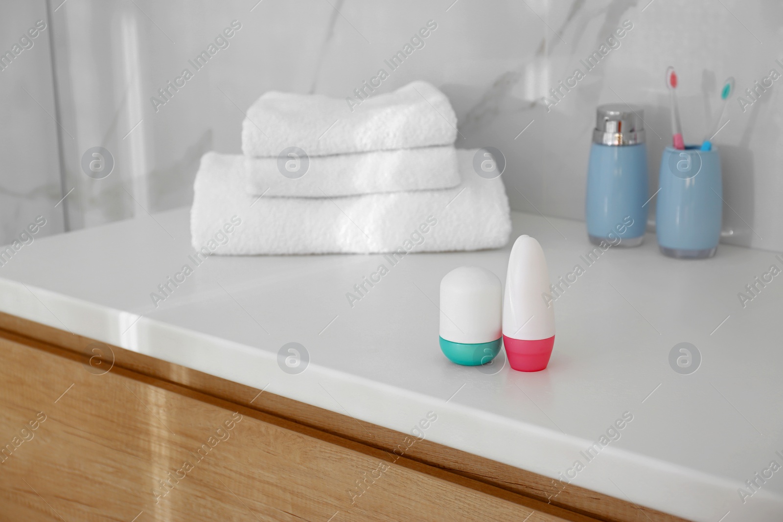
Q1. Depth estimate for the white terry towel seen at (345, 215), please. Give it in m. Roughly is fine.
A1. 1.15 m

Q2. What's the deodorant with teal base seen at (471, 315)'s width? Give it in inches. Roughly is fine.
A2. 2 in

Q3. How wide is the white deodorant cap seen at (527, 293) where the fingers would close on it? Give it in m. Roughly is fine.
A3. 0.04 m

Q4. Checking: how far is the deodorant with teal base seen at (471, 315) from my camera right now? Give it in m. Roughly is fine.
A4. 0.87 m

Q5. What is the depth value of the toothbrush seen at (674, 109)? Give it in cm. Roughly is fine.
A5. 112 cm

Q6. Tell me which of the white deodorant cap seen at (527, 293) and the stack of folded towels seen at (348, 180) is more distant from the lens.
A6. the stack of folded towels

